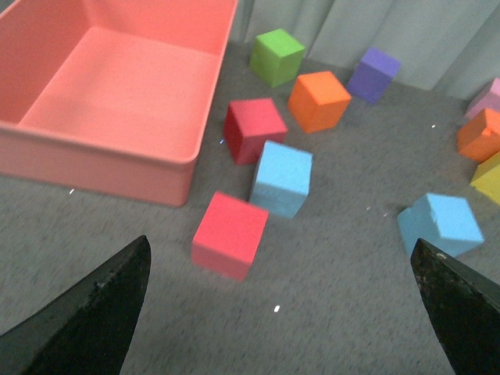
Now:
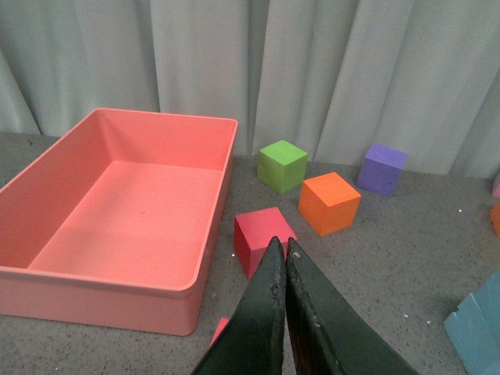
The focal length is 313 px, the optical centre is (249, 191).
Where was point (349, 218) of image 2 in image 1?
[334, 119]
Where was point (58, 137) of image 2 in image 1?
out of view
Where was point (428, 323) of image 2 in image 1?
[385, 215]
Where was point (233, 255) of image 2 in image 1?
[221, 141]
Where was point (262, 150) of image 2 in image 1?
[258, 37]
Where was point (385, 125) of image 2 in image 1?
[387, 28]
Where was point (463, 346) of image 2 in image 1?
[408, 234]
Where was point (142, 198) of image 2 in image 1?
[129, 74]
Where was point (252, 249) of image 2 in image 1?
[244, 136]
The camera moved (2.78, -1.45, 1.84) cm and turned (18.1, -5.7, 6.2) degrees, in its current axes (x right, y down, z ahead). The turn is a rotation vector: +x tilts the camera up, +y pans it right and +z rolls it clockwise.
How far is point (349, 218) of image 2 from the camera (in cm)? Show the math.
Same point in image 1: (334, 119)
Lens distortion: small
With the camera's turn undone = (334, 119) rotated by (-18.1, 5.7, -6.2) degrees = (363, 208)
Shift in x = 363 − 349 = 14 px
Pixels from centre = 363 − 249 = 114 px
Depth = (focal length × move right − pixels from centre × move ahead) / shift = (313 × 2.78 − 114 × 1.84) / 14 = (870.14 − 209.76) / 14 = 660.38 / 14 = 47.2 cm
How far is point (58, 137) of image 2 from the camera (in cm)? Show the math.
Same point in image 1: out of view, so can't triangulate
Depth by eye ≈ 66.3 cm
